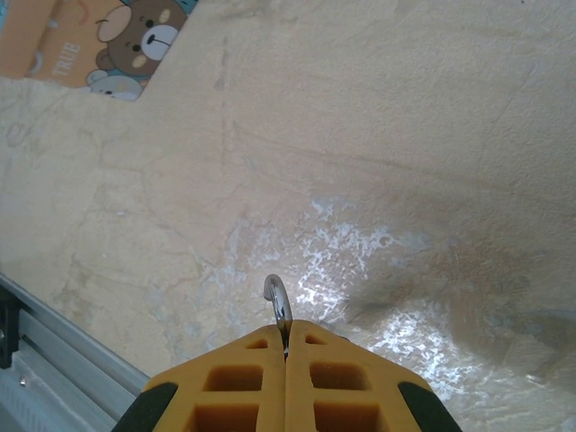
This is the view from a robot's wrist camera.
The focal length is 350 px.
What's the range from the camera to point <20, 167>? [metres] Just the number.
0.305

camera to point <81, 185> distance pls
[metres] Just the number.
0.251

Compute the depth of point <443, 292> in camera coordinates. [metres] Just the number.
0.124

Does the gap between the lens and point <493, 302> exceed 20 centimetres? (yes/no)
No.

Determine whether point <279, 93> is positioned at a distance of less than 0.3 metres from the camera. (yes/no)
Yes.

